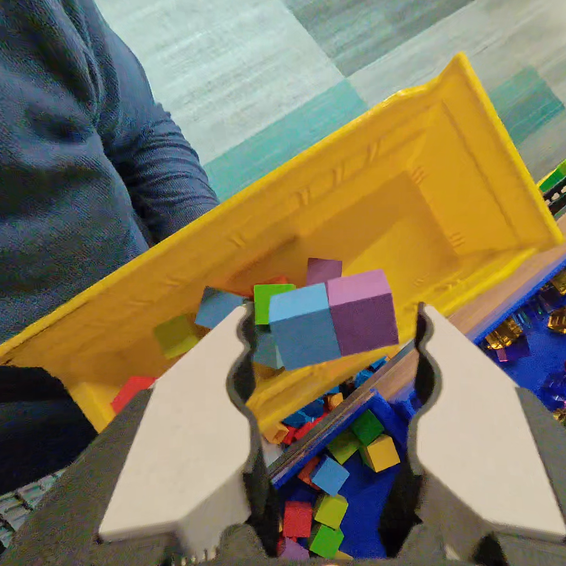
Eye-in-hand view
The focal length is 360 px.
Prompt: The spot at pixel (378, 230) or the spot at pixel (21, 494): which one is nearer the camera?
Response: spot at pixel (378, 230)

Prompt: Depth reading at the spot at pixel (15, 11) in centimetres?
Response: 22.6

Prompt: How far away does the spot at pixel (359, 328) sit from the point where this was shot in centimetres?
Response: 13.5

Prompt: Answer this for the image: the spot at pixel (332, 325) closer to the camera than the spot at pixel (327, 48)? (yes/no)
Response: yes

